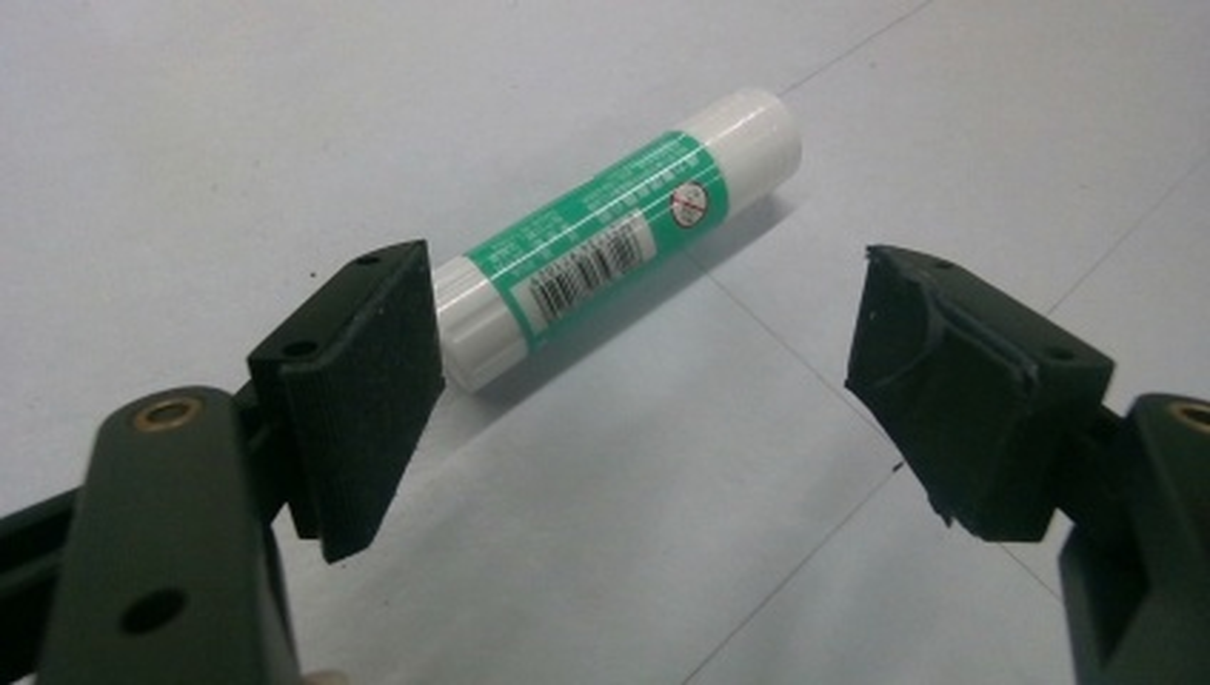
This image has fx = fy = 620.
1. For a two-finger grasp, how wide is the green label?
[A] 4.6 cm [B] 9.8 cm [C] 2.2 cm [D] 1.0 cm
C
2. How far off is the glue stick from whoever took this picture?
[A] 12.3 cm [B] 24.1 cm
A
3. depth of the green label
[A] 4.3 cm [B] 12.8 cm [C] 7.4 cm
B
